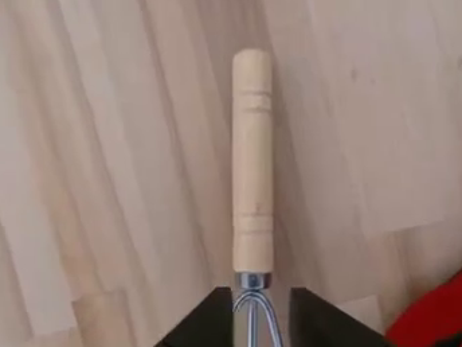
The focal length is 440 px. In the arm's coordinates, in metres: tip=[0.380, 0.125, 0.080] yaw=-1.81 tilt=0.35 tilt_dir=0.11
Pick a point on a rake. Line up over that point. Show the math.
Rake: at (253, 258)
Where the gripper would land: (270, 278)
Offset right in the picture ≈ -0.007 m
Offset up in the picture ≈ 0.008 m
Picture right, in the arm's axes = (cos(yaw), sin(yaw)) = (cos(-1.81), sin(-1.81)) = (-0.237, -0.972)
Picture up, in the arm's axes = (-sin(yaw), cos(yaw)) = (0.972, -0.237)
Move = offset right × picture right + offset up × picture up = -0.007 × (-0.237, -0.972) + 0.008 × (0.972, -0.237) = (0.009, 0.005) m
New position = tip + move = (0.380, 0.125) + (0.009, 0.005) = (0.389, 0.130) m
Distance to move = √(0.009² + 0.005²) = 0.010 m
Lined up before the move (within 0.02 m)? 0.010 < 0.02, so yes
